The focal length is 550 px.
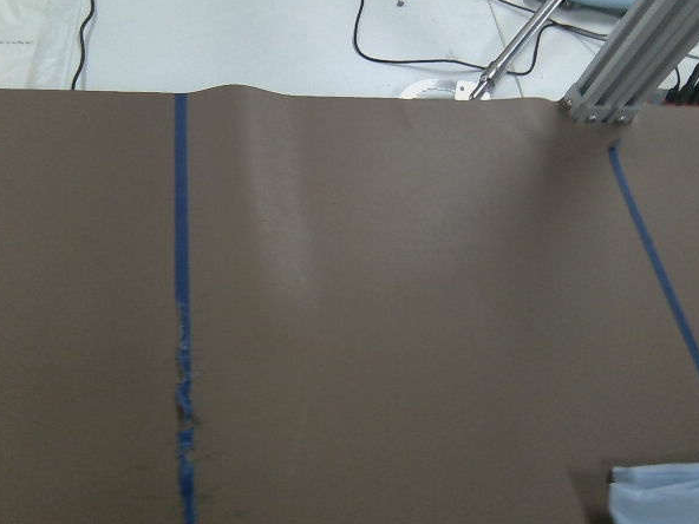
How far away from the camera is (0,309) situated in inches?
14.53

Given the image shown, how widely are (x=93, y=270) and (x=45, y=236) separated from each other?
0.151ft

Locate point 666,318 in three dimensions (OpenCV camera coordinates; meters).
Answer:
(0.262, 0.046, 0.454)

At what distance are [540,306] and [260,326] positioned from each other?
0.221 meters

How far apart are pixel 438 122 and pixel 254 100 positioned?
0.169 meters

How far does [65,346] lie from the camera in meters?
0.365

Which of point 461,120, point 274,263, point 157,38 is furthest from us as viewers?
point 157,38

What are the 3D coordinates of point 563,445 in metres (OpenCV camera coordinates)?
(0.152, 0.130, 0.390)

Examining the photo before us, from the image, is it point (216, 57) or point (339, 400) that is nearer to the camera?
point (339, 400)

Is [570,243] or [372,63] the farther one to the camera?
[372,63]

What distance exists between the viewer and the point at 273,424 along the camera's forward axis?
36.5 centimetres

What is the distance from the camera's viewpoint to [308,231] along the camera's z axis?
17.15 inches

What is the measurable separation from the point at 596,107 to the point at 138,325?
444 mm

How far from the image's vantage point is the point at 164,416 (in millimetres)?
356

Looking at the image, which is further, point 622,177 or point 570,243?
point 622,177

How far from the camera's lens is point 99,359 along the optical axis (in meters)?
0.365

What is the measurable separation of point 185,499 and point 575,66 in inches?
27.57

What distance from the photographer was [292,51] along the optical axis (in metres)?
0.672

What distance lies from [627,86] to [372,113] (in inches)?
9.11

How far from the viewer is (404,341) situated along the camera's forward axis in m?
0.407

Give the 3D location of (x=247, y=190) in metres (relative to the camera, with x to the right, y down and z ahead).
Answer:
(-0.083, -0.058, 0.444)

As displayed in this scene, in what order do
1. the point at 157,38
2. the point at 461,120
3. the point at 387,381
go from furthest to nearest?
the point at 157,38 → the point at 461,120 → the point at 387,381

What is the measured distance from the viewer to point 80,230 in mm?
405
